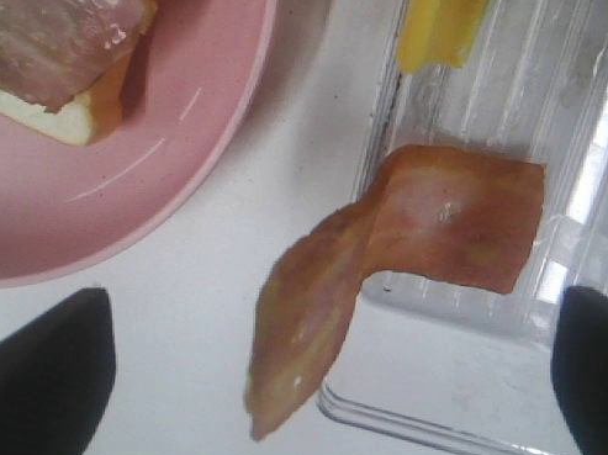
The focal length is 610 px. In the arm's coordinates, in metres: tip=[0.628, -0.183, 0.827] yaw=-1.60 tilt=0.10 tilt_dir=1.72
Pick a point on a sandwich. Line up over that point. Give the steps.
Sandwich: at (46, 9)
Spot straight below the gripper: (338, 301)
Offset right in the image ≈ -0.081 m
Offset up in the image ≈ 0.052 m
Image right, in the arm's axes = (cos(yaw), sin(yaw)) = (cos(-1.60), sin(-1.60)) = (-0.029, -1.000)
Image up, in the arm's axes = (-sin(yaw), cos(yaw)) = (1.000, -0.029)
Move = offset right · image right + offset up · image up = -0.081 · (-0.029, -1.000) + 0.052 · (1.000, -0.029) = (0.054, 0.079) m
New position = tip + move = (0.628, -0.183) + (0.054, 0.079) = (0.682, -0.104) m
Distance to move = √(0.054² + 0.079²) = 0.096 m
Lined up to begin with (within 0.02 m)? 0.096 ≥ 0.02, so no
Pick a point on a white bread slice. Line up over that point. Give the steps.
White bread slice: at (90, 117)
Spot straight below the gripper: (338, 301)
Offset right in the image ≈ -0.075 m
Offset up in the image ≈ 0.022 m
Image right, in the arm's axes = (cos(yaw), sin(yaw)) = (cos(-1.60), sin(-1.60)) = (-0.029, -1.000)
Image up, in the arm's axes = (-sin(yaw), cos(yaw)) = (1.000, -0.029)
Move = offset right · image right + offset up · image up = -0.075 · (-0.029, -1.000) + 0.022 · (1.000, -0.029) = (0.024, 0.074) m
New position = tip + move = (0.628, -0.183) + (0.024, 0.074) = (0.652, -0.109) m
Distance to move = √(0.024² + 0.074²) = 0.078 m
Lined up to begin with (within 0.02 m)? 0.078 ≥ 0.02, so no
